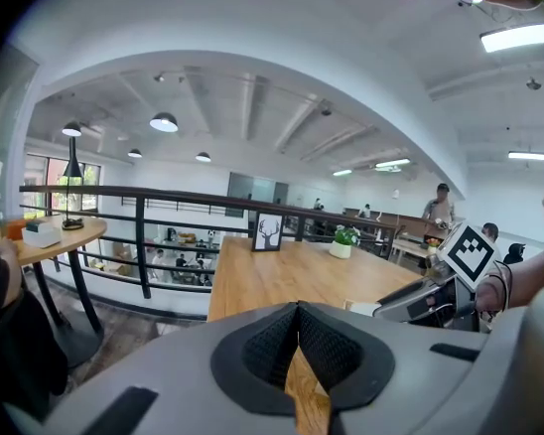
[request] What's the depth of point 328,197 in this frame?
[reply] 6.60 metres
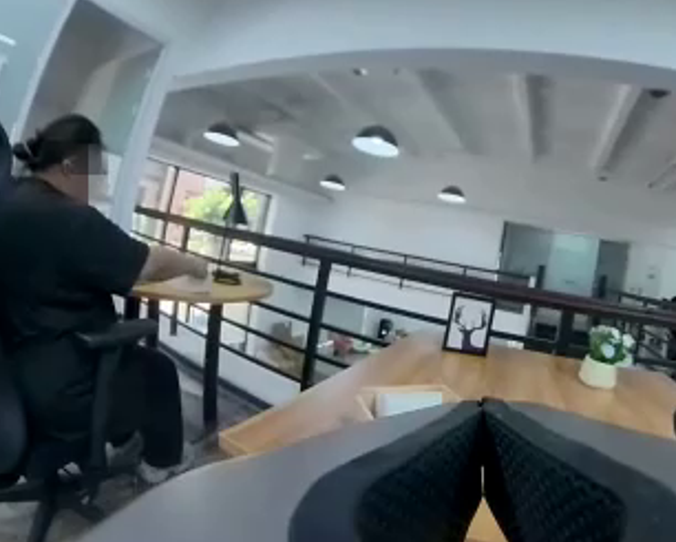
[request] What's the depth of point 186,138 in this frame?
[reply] 5.23 metres
